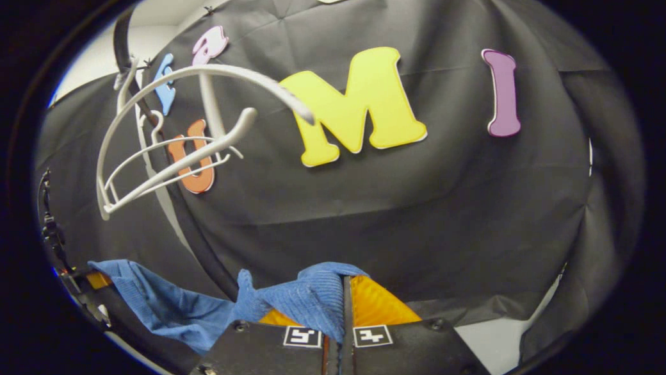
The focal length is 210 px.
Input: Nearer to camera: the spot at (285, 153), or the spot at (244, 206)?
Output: The spot at (285, 153)
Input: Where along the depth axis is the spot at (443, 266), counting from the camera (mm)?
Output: 630 millimetres
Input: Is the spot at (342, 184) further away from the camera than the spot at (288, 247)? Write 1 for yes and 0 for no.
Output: 0
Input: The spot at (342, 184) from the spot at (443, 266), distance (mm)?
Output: 519 millimetres
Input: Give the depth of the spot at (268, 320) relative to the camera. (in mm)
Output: 74 millimetres
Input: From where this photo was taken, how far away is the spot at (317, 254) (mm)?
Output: 679 millimetres
